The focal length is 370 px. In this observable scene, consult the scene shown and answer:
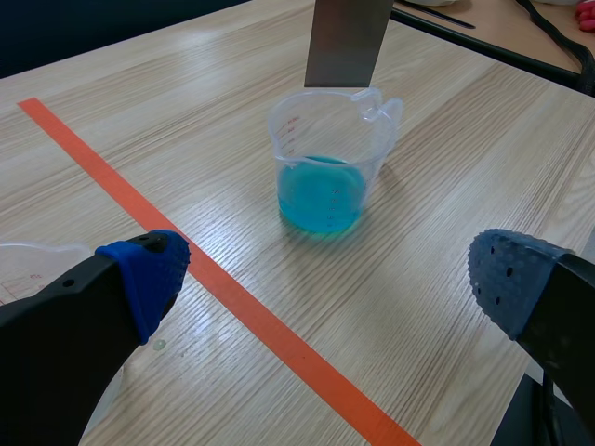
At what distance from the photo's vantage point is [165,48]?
0.502 m

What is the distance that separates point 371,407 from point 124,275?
19.3cm

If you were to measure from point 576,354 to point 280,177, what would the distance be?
0.230 metres

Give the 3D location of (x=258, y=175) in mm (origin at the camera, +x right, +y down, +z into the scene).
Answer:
(-40, -53, 351)

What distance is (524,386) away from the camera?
0.238 m

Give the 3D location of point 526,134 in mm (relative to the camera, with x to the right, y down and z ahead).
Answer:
(266, -113, 425)

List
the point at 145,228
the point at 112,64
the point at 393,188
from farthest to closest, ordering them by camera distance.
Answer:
the point at 112,64, the point at 393,188, the point at 145,228

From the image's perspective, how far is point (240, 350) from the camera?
242 millimetres

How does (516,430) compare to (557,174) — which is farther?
(557,174)

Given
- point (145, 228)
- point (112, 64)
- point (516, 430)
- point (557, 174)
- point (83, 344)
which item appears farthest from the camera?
point (112, 64)

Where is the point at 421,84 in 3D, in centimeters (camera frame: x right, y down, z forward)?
(16.1, -19.5, 48.3)

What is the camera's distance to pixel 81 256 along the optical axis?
0.184m

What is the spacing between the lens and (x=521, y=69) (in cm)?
53.1

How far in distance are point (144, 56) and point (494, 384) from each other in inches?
21.10

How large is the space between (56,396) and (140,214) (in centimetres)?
26.4

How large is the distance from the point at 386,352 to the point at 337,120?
0.622 feet

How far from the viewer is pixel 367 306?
0.883 ft

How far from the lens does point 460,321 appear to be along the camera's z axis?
0.871 ft

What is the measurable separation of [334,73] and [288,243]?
13.6cm

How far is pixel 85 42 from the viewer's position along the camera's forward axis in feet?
1.650

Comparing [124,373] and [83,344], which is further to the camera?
[124,373]

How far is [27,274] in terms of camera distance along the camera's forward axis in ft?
0.636

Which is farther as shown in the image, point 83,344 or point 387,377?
point 387,377
